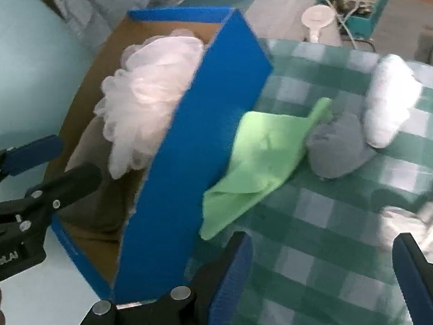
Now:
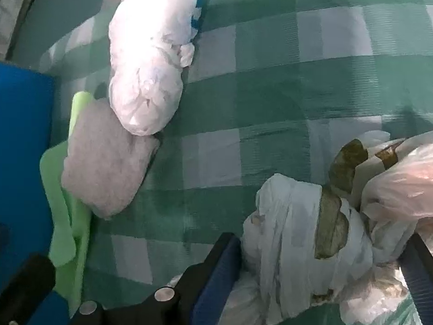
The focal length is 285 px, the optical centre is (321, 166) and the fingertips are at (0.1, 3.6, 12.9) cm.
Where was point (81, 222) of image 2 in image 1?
[287, 173]
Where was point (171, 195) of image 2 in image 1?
[367, 182]
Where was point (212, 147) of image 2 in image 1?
[403, 169]
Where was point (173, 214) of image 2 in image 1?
[364, 192]
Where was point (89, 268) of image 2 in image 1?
[262, 205]
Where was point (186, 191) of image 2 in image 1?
[378, 184]
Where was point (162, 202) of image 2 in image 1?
[359, 183]
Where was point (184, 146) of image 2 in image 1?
[387, 161]
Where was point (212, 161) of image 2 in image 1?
[400, 176]
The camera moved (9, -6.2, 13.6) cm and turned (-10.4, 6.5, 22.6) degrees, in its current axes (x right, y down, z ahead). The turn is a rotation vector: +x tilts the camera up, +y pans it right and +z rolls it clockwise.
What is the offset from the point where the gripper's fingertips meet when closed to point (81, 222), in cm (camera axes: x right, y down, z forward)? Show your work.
In image 1: (287, 173)
Lens distortion: too large to triangulate
Depth by eye ≈ 14.0 cm
Right of the camera ≈ -16.4 cm
Down from the camera ≈ 3.8 cm
From the fingertips = (right, down, depth) − fingertips = (-16.4, 3.8, 14.0) − (0.1, 3.6, 12.9) = (-16.5, 0.2, 1.1) cm
Would closing now pinch that exact spot? no
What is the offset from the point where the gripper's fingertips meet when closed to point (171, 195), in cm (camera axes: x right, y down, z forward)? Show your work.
In image 1: (367, 182)
Lens distortion: too large to triangulate
Depth by eye ≈ 14.0 cm
Right of the camera ≈ -8.2 cm
Down from the camera ≈ 1.6 cm
From the fingertips = (right, down, depth) − fingertips = (-8.2, 1.6, 14.0) − (0.1, 3.6, 12.9) = (-8.3, -2.0, 1.1) cm
Would closing now pinch that exact spot? no
